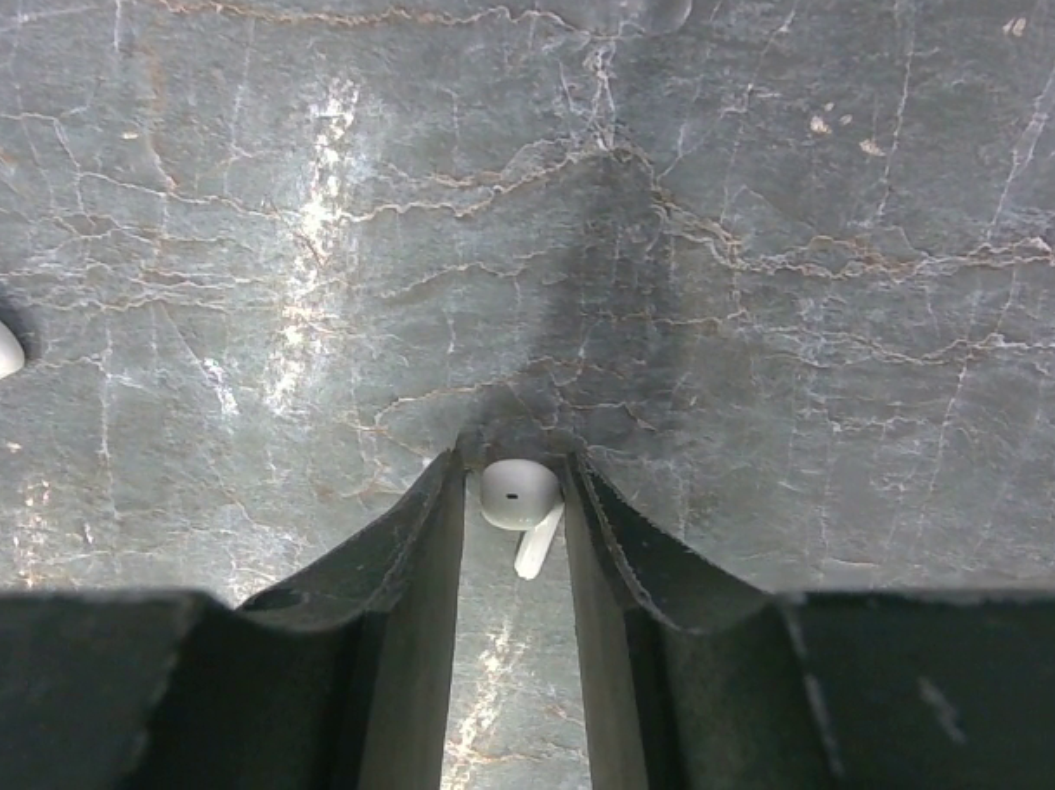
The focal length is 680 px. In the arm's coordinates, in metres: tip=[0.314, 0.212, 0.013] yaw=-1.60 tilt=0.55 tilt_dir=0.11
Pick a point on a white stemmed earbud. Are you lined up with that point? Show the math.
White stemmed earbud: pixel (522, 506)
Going straight down, the gripper lands at: (514, 469)
Error right in the picture ≈ 0.001 m
Error up in the picture ≈ -0.007 m
Picture right, in the arm's axes = (cos(yaw), sin(yaw)) = (cos(-1.60), sin(-1.60)) = (-0.029, -1.000)
Picture up, in the arm's axes = (-sin(yaw), cos(yaw)) = (1.000, -0.029)
Move = error right * picture right + error up * picture up = 0.001 * (-0.029, -1.000) + (-0.007) * (1.000, -0.029) = (-0.007, -0.001) m
Goal = tip + move = (0.314, 0.212) + (-0.007, -0.001) = (0.307, 0.211) m
Length of the move = sqrt((-0.007)^2 + (-0.001)^2) = 0.007 m
Lined up (within 0.02 m)? 0.007 < 0.02, so yes
